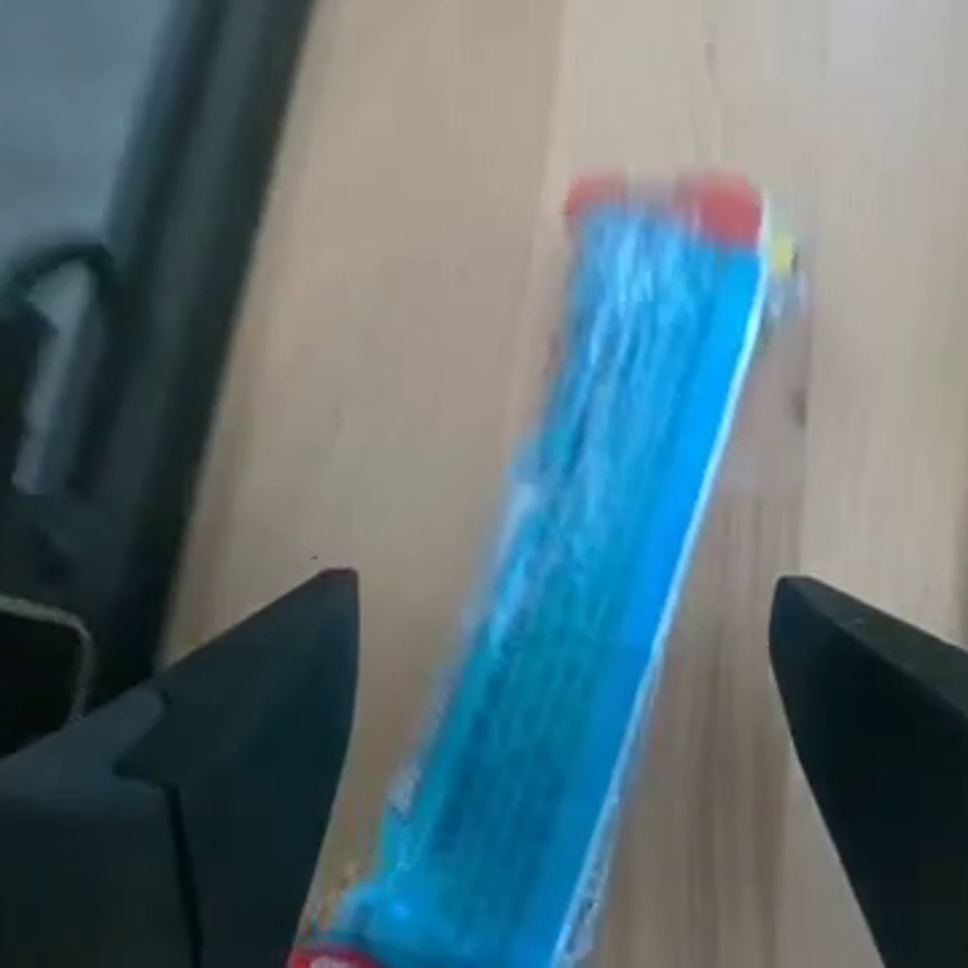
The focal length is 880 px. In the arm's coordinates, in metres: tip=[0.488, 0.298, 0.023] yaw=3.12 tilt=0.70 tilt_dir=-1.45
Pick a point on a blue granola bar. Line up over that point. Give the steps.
Blue granola bar: at (611, 539)
Spot straight below the gripper: (570, 633)
Gap right in the image ≈ 0.006 m
Gap up in the image ≈ 0.010 m
Image right, in the arm's axes = (cos(yaw), sin(yaw)) = (cos(3.12), sin(3.12)) = (-1.000, 0.022)
Image up, in the arm's axes = (-sin(yaw), cos(yaw)) = (-0.022, -1.000)
Move = gap right × image right + gap up × image up = 0.006 × (-1.000, 0.022) + 0.010 × (-0.022, -1.000) = (-0.006, -0.010) m
Goal = tip + move = (0.488, 0.298) + (-0.006, -0.010) = (0.482, 0.288) m
Length of the move = √((-0.006)² + (-0.010)²) = 0.012 m
Lined up before the move (within 0.02 m)? 0.012 < 0.02, so yes
